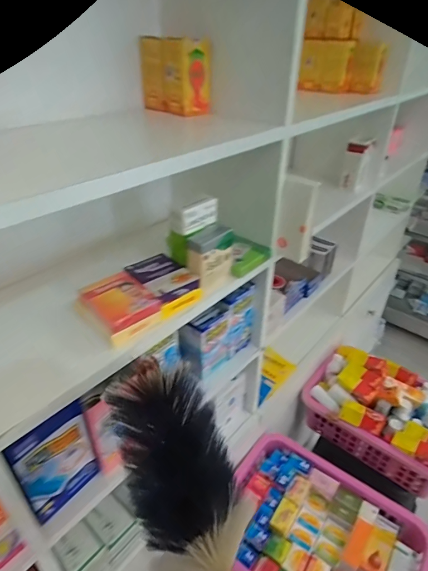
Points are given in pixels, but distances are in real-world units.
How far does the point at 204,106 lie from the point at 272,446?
31.60 inches

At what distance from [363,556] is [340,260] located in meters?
0.751

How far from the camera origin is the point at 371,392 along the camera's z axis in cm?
101.7

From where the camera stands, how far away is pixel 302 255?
633 millimetres

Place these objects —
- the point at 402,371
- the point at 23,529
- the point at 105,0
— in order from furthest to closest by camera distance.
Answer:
the point at 105,0 → the point at 402,371 → the point at 23,529

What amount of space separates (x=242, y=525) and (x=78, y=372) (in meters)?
0.246

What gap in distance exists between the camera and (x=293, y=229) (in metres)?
0.623

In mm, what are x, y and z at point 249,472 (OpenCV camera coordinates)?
(89, 461, 923)

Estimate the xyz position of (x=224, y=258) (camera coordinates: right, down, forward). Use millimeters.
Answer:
(16, -41, 568)

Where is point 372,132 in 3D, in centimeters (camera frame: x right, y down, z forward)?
(37.2, -35.9, 86.8)

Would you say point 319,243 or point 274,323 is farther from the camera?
point 319,243

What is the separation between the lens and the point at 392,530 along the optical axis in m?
0.804

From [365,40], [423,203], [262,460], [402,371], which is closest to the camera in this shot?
[365,40]

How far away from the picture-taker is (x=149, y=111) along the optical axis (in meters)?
0.624

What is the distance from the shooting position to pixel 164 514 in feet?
1.131

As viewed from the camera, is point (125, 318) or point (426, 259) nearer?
point (125, 318)

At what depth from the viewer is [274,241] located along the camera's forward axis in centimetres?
65.7

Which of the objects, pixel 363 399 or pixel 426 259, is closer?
pixel 363 399

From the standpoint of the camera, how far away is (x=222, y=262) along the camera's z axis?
567mm

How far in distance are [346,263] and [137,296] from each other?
861 mm

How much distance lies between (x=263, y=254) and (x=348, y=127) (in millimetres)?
432

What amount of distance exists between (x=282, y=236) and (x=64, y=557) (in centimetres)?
60.9

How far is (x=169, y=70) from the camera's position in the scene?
1.819 feet
